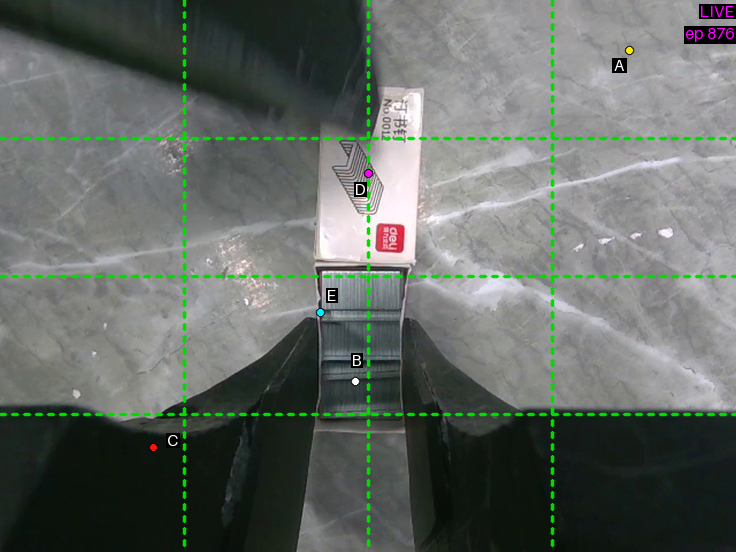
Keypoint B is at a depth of 14 centimetres.
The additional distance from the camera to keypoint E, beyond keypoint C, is 10 centimetres.
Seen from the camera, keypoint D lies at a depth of 14 centimetres.
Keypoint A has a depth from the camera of 15 centimetres.
